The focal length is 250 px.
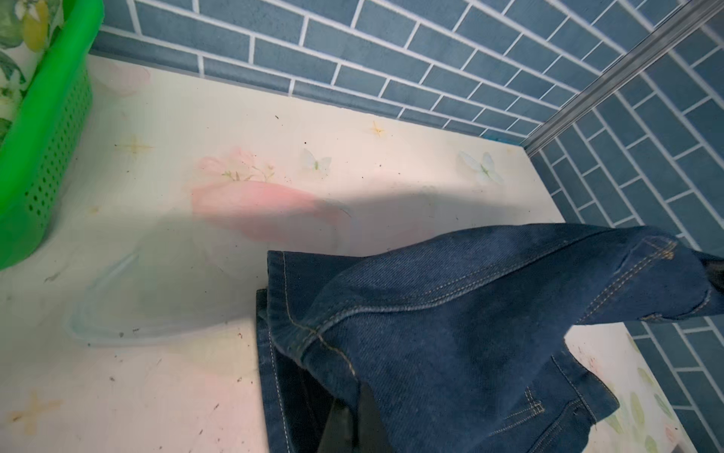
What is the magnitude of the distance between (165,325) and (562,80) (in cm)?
78.8

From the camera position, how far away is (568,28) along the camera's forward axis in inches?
17.22

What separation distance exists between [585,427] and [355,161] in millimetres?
444

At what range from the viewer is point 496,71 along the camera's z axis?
0.48 m

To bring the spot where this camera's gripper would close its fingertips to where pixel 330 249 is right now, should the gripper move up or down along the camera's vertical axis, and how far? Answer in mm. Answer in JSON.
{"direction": "up", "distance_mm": 38}

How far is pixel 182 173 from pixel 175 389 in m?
0.19

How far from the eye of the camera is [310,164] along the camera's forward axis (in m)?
0.33

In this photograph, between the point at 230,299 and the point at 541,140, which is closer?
the point at 230,299

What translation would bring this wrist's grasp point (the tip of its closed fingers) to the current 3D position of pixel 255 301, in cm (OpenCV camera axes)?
(-9.4, 0.6, 14.4)

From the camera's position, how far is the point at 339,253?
297 millimetres

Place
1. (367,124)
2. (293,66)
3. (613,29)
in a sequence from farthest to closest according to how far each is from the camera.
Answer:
(613,29)
(367,124)
(293,66)

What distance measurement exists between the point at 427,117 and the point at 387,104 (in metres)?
0.11

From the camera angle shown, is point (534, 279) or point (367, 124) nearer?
point (534, 279)

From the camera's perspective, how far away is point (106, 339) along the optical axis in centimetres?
18.8

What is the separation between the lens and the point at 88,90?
24.1 centimetres

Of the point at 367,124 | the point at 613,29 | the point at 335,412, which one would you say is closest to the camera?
the point at 335,412

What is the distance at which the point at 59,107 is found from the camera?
0.16 meters

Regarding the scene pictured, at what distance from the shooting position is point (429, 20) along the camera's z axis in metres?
0.36

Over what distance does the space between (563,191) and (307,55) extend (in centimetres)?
66.0

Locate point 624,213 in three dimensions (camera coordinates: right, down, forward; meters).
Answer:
(0.576, -0.050, 0.542)

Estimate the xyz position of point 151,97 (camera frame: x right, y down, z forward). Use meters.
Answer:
(-0.225, -0.146, 0.279)

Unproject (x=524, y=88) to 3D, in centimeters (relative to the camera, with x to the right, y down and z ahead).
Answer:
(35.9, -29.7, 53.7)

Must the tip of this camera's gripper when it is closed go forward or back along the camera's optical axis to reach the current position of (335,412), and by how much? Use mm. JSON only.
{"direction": "back", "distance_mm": 19}

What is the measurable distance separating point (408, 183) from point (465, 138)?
0.24 meters

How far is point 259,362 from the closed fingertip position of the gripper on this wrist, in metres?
0.16

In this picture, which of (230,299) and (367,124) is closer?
(230,299)

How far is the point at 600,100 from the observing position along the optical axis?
55.4 cm
